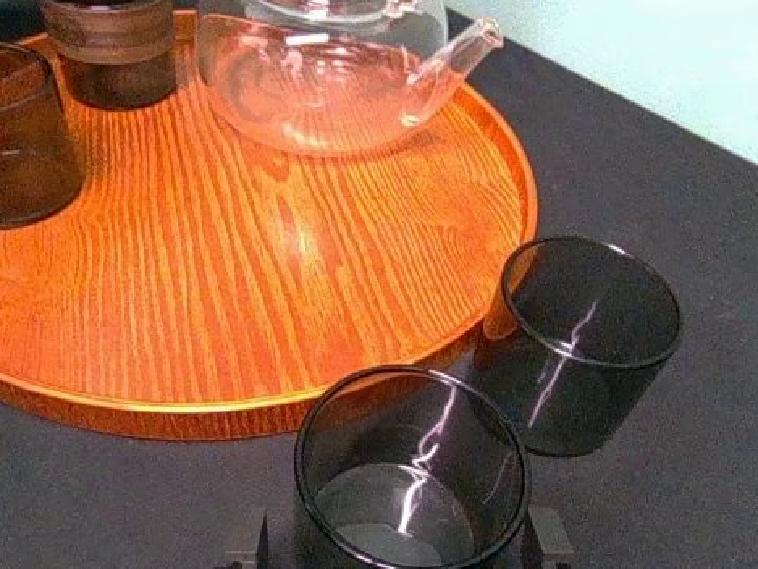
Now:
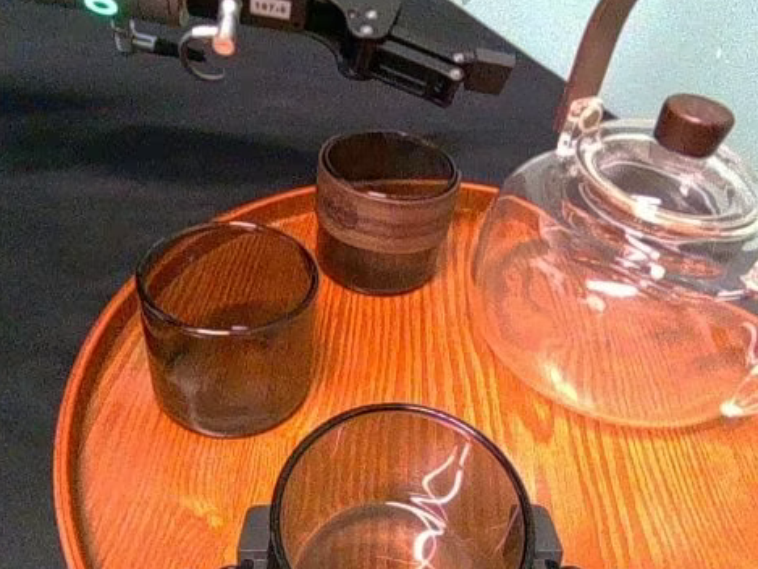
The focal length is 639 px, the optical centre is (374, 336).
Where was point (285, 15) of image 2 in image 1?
out of view
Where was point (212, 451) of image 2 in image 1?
[7, 237]
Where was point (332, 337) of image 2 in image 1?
[95, 144]
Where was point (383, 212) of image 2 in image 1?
[106, 23]
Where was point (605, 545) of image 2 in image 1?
[334, 230]
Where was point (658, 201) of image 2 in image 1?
out of view
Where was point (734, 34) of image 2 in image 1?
out of view
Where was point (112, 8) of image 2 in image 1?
out of view
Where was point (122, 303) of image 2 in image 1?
out of view
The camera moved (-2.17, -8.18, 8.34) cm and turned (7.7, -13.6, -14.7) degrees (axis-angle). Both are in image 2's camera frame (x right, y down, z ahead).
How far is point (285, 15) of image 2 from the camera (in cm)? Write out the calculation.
Match in image 1: out of view, so can't triangulate
Depth ~ 29.2 cm
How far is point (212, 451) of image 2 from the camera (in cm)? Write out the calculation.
Match in image 1: (7, 237)
Lens distortion: small
With the camera's turn undone = (7, 237) rotated by (-7.7, 13.6, 14.7) degrees = (212, 266)
Disparity in y = 266 - 451 = -185 px
Pixels from centre = 266 - 336 = -70 px
Depth = (focal length * move down - pixels from centre * move ahead) / disparity = (639 * (-8.18) - (-70) * 8.34) / (-185) = (-5227.02 - (-583.8)) / (-185) = -4643.22 / (-185) = 25.1 cm
